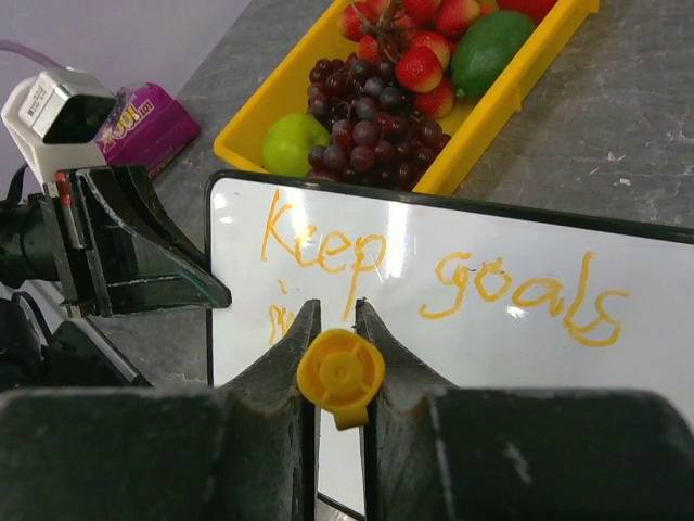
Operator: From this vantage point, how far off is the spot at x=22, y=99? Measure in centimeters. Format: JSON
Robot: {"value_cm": 25.1}
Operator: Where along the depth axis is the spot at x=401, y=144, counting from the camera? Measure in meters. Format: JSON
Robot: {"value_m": 0.363}
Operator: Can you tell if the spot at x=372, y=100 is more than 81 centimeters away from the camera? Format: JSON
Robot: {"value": false}
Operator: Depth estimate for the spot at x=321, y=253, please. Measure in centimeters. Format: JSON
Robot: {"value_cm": 24.5}
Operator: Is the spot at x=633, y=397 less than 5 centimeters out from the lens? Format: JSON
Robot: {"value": true}
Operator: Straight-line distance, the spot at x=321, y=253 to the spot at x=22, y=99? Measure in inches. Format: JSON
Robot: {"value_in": 7.9}
